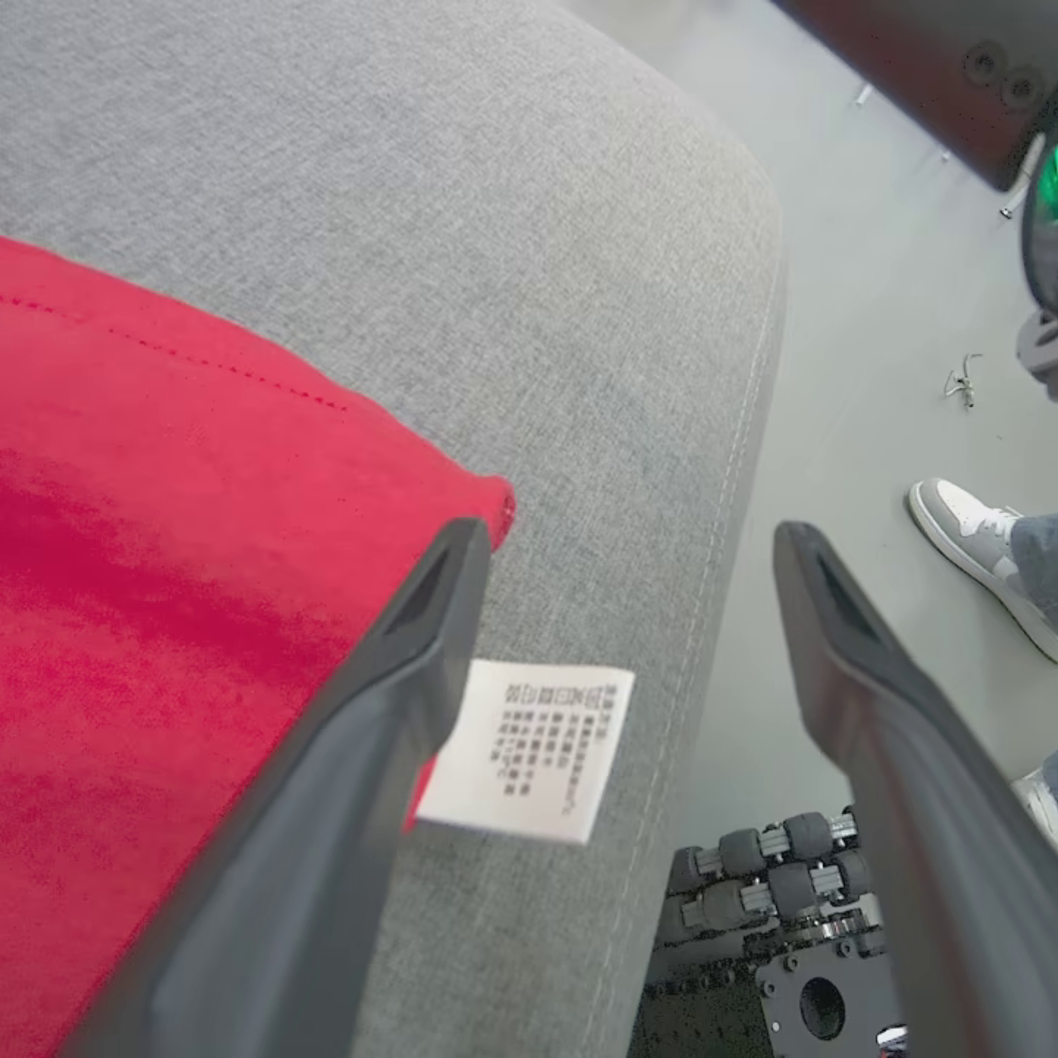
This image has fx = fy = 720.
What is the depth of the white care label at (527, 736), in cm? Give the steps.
Actual size ~ 2.5 cm
Edges: (503, 832), (546, 665)
Apparent size = sqrt((546 - 503)**2 + (832 - 665)**2) = 172 px
Depth = focal length * actual size / apparent size = 720 * 2.5 / 172 = 10.5 cm
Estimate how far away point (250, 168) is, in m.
0.184
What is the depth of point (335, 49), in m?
0.235
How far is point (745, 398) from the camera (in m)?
0.257
